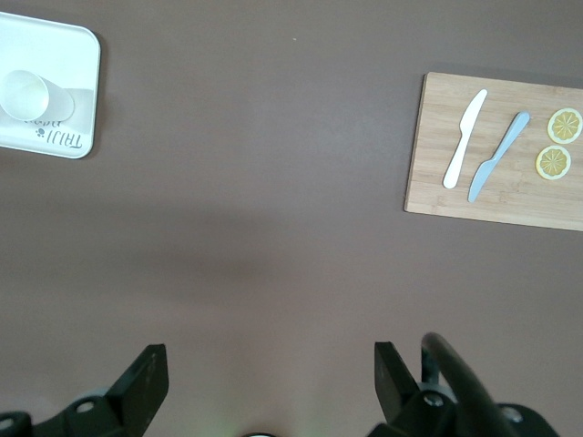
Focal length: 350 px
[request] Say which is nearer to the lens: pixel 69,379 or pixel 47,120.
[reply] pixel 47,120
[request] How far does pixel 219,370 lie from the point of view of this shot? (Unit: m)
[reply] around 0.681m
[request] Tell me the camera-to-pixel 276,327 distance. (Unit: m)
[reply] around 0.667m
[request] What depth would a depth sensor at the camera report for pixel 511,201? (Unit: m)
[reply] around 0.619m
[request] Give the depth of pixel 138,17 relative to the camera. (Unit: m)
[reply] around 0.591m
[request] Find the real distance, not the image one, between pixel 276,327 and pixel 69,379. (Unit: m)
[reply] around 0.422m
